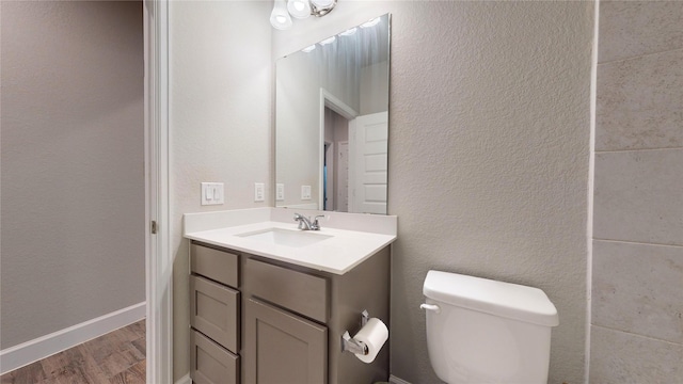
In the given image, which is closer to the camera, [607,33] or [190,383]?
[607,33]

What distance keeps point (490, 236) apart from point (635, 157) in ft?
1.69

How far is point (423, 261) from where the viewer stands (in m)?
1.22

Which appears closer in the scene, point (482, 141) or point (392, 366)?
point (482, 141)

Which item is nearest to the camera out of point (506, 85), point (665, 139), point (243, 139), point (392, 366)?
point (665, 139)

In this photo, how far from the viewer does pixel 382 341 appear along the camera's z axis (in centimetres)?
87

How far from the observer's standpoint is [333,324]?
83 centimetres

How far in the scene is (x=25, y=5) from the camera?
1441 millimetres

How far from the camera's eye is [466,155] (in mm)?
1109

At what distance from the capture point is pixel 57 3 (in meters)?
1.55

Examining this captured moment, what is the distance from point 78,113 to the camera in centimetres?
165

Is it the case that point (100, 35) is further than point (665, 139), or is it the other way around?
point (100, 35)

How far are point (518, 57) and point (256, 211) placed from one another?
1.59 meters

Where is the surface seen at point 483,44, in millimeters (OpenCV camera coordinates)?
(621, -644, 1075)

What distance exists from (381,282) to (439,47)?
1.15 meters

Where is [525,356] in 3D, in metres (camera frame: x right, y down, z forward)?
(0.62, 0.56, 0.84)

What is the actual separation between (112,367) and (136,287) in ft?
2.16

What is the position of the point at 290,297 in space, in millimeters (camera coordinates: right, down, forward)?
(-188, 389, 914)

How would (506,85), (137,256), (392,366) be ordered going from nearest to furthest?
(506,85) → (392,366) → (137,256)

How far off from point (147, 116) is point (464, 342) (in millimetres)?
1683

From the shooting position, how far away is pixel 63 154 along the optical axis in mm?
1606

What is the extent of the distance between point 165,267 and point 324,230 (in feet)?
2.66

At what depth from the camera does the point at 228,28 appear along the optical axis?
1.48 metres
